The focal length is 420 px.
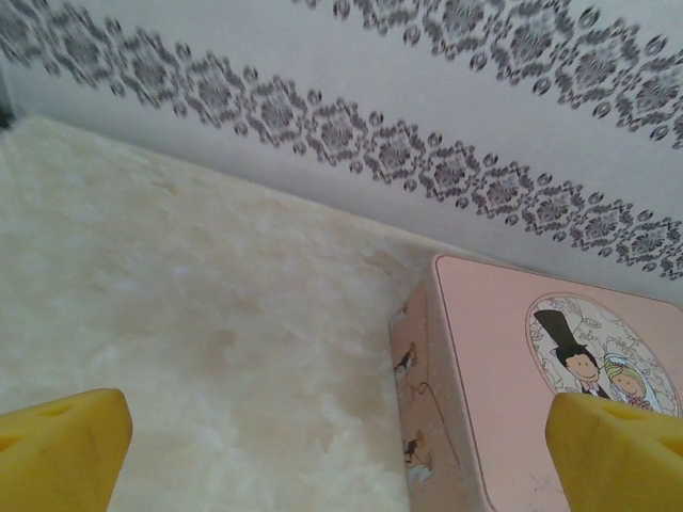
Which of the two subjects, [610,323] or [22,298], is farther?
[610,323]

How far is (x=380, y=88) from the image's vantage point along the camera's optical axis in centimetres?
36.9

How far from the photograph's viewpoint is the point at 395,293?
39.0 cm

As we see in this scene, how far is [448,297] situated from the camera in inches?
11.23

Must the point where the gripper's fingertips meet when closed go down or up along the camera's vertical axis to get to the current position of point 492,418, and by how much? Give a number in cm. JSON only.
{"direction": "down", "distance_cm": 5.5}

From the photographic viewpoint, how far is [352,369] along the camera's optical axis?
1.067 feet

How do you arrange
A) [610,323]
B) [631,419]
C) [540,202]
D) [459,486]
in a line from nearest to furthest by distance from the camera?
[631,419] → [459,486] → [610,323] → [540,202]

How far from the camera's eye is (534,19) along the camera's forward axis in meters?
0.318

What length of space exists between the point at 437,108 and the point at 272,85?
150mm

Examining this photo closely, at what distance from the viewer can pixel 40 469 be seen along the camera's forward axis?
0.068m

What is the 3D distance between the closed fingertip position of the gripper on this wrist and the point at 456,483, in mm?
173

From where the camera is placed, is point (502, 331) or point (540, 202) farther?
point (540, 202)

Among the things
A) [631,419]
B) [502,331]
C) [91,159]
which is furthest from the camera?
[91,159]

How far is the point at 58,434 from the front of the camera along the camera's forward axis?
7.2 cm

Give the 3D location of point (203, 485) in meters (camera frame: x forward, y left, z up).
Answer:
(0.245, 0.077, -0.133)

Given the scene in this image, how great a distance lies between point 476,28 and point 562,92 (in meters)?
0.095

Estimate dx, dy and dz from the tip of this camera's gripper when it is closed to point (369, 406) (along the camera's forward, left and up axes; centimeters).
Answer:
(21.5, -2.5, -7.4)

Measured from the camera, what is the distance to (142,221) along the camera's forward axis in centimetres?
35.7

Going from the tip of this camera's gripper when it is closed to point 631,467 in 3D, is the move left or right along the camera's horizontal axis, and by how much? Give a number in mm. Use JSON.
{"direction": "right", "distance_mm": 49}

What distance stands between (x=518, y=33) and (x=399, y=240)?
0.686ft

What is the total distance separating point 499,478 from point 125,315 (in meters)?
0.259

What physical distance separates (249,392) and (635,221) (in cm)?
42.5

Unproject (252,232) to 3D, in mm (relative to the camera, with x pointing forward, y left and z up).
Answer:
(386, 75, 25)

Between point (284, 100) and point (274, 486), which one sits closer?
point (274, 486)

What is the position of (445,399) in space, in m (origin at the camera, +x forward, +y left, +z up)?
(0.253, -0.067, -0.085)

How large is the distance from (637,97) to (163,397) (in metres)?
0.437

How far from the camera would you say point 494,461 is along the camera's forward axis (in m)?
0.217
